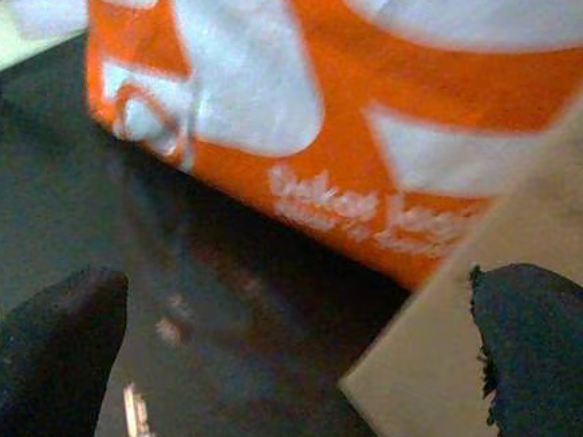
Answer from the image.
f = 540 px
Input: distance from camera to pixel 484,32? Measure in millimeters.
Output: 179
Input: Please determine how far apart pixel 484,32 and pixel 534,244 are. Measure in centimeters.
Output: 7.5
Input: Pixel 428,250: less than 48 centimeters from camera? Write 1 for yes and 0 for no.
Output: 1
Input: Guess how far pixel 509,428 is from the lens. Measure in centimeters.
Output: 8.9
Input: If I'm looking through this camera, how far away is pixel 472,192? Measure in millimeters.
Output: 221
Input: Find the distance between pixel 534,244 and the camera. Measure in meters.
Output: 0.145
